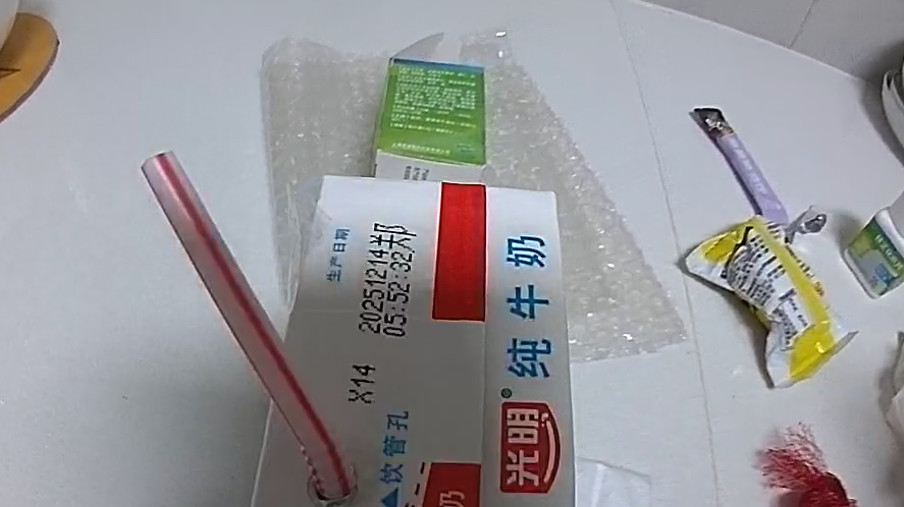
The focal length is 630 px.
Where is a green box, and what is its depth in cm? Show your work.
Location: (434, 109)
Edges: (378, 116), (486, 121)
Span in the image = sqrt((486 - 378)^2 + (121 - 116)^2) = 108 px
True span: about 4.9 cm
Depth = focal length * true span / span in the image = 630 * 4.9 / 108 = 28.6 cm
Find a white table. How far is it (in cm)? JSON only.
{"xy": [1, 302], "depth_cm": 26.5}
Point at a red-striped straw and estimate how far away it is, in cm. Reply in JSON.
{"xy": [246, 323], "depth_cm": 7.1}
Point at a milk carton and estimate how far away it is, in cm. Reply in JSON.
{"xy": [419, 394], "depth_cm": 8.2}
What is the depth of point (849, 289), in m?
0.32
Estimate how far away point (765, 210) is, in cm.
33.9
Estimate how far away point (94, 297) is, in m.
0.27
